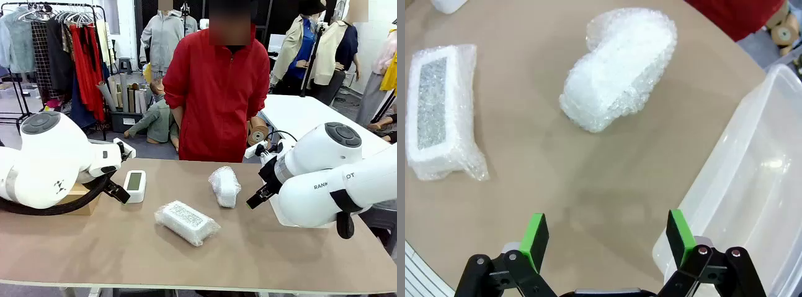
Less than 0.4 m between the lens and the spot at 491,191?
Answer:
yes
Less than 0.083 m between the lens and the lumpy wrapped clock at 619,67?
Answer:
no
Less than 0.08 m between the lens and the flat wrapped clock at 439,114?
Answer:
no
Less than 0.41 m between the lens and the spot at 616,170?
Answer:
yes
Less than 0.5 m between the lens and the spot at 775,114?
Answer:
yes
